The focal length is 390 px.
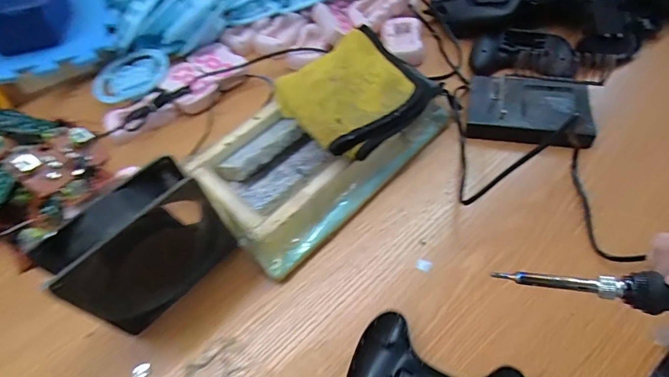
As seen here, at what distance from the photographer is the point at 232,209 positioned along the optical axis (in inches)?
14.47

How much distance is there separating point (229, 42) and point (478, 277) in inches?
18.14

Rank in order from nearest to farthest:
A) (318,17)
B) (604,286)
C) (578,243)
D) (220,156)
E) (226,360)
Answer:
(604,286)
(226,360)
(578,243)
(220,156)
(318,17)

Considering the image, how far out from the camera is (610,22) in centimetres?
49.6

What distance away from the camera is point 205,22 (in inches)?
21.27

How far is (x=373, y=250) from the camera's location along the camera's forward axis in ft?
1.212

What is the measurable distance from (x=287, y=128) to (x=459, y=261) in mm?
217

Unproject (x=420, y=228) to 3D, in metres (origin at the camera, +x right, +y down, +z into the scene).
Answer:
(0.083, 0.038, 0.379)

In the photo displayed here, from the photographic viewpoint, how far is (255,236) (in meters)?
0.345

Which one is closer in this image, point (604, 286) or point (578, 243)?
point (604, 286)

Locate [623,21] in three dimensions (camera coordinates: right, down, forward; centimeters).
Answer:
(36.7, -21.2, 49.7)

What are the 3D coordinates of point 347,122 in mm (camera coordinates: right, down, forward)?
(13, -65, 387)

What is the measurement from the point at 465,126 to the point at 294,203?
0.215 m

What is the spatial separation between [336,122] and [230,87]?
21.0cm

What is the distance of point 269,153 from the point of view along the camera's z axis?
15.70 inches

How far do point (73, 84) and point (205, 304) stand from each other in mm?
437

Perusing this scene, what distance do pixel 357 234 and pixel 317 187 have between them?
6.1 cm

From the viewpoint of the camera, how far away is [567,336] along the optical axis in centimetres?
31.2

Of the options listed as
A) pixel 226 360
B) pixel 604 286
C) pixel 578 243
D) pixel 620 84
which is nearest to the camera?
pixel 604 286

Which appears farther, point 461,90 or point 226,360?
point 461,90

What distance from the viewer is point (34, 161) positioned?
0.420 metres

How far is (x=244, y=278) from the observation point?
14.36 inches

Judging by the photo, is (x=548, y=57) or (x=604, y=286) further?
(x=548, y=57)
